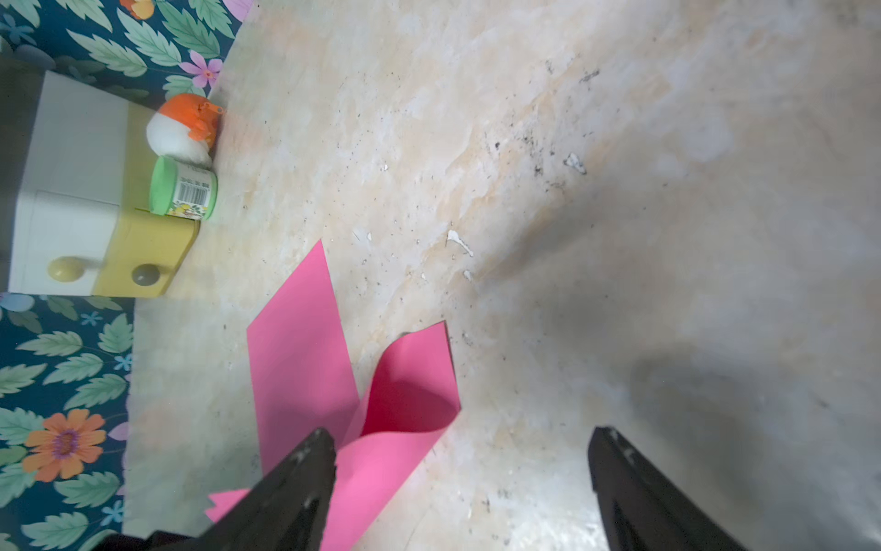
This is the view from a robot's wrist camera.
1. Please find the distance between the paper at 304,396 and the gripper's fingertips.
18.2 cm
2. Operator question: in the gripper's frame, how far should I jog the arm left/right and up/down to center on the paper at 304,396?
11.5 cm to the left and 9.7 cm down
